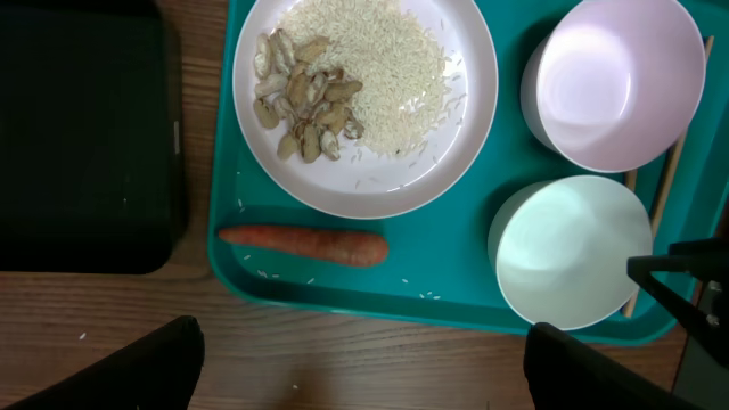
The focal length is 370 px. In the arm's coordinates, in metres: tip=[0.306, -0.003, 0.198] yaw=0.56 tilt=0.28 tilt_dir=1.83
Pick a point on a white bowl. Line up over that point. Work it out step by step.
White bowl: at (571, 227)
Spot straight below the gripper: (343, 203)
Error right in the image ≈ 0.192 m
Error up in the image ≈ -0.023 m
Image right, in the arm's axes = (cos(yaw), sin(yaw)) = (cos(0.56), sin(0.56)) = (0.847, 0.531)
Image up, in the arm's axes = (-sin(yaw), cos(yaw)) = (-0.531, 0.847)
Move = error right · image right + error up · image up = 0.192 · (0.847, 0.531) + (-0.023) · (-0.531, 0.847) = (0.175, 0.082) m
New position = tip + move = (0.306, -0.003) + (0.175, 0.082) = (0.481, 0.079) m
Distance to move = √(0.175² + 0.082²) = 0.193 m
Lined up before the move (within 0.02 m)? 0.193 ≥ 0.02, so no
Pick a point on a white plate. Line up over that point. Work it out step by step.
White plate: at (373, 188)
Spot straight below the gripper: (343, 203)
Error right in the image ≈ 0.023 m
Error up in the image ≈ 0.010 m
Image right, in the arm's axes = (cos(yaw), sin(yaw)) = (cos(0.56), sin(0.56)) = (0.847, 0.531)
Image up, in the arm's axes = (-sin(yaw), cos(yaw)) = (-0.531, 0.847)
Move = error right · image right + error up · image up = 0.023 · (0.847, 0.531) + 0.010 · (-0.531, 0.847) = (0.014, 0.021) m
New position = tip + move = (0.306, -0.003) + (0.014, 0.021) = (0.320, 0.018) m
Distance to move = √(0.014² + 0.021²) = 0.025 m
Lined up before the move (within 0.02 m)? 0.025 ≥ 0.02, so no
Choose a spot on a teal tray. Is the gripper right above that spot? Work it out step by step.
Teal tray: at (436, 235)
Spot straight below the gripper: (343, 203)
Error right in the image ≈ 0.077 m
Error up in the image ≈ -0.029 m
Image right, in the arm's axes = (cos(yaw), sin(yaw)) = (cos(0.56), sin(0.56)) = (0.847, 0.531)
Image up, in the arm's axes = (-sin(yaw), cos(yaw)) = (-0.531, 0.847)
Move = error right · image right + error up · image up = 0.077 · (0.847, 0.531) + (-0.029) · (-0.531, 0.847) = (0.081, 0.016) m
New position = tip + move = (0.306, -0.003) + (0.081, 0.016) = (0.387, 0.013) m
Distance to move = √(0.081² + 0.016²) = 0.083 m
Lined up (within 0.02 m)? 0.083 ≥ 0.02, so no
